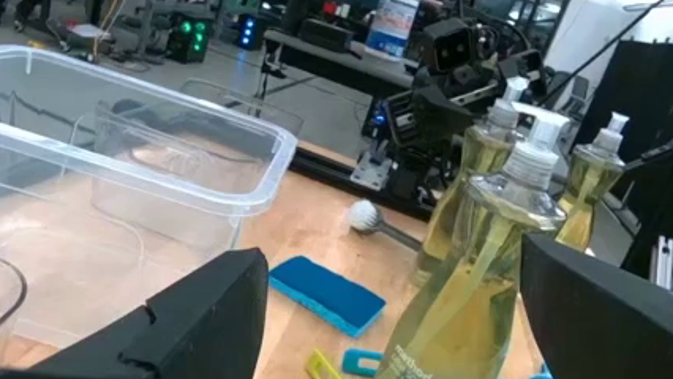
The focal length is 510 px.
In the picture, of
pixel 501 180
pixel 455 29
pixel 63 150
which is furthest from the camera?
pixel 455 29

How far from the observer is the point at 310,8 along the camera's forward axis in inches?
46.94

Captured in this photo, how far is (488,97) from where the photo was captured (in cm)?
57.1

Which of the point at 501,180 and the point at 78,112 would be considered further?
the point at 78,112

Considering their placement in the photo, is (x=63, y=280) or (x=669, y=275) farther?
(x=669, y=275)

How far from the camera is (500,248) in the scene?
30.2cm

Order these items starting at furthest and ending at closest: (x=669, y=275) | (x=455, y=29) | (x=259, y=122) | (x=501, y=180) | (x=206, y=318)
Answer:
1. (x=669, y=275)
2. (x=455, y=29)
3. (x=259, y=122)
4. (x=501, y=180)
5. (x=206, y=318)

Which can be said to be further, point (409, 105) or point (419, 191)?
point (419, 191)

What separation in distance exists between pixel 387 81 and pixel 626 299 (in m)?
1.111

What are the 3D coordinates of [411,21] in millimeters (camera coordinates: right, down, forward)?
(210, -471, 1404)

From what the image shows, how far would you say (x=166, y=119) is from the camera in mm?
440

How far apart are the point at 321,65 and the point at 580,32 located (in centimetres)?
483.2

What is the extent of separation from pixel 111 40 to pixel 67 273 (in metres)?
4.624

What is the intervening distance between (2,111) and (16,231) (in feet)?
0.546

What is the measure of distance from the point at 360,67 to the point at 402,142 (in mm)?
635

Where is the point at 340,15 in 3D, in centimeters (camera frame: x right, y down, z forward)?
(1.1, -45.0, 129.6)

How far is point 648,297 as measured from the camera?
0.243ft

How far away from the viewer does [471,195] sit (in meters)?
0.304

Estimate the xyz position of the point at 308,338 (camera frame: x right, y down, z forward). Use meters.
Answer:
(-0.023, 0.125, 0.438)

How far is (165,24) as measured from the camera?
4.815 metres

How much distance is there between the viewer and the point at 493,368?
1.096 feet

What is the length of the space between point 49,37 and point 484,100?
15.108 feet

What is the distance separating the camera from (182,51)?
493.8 cm
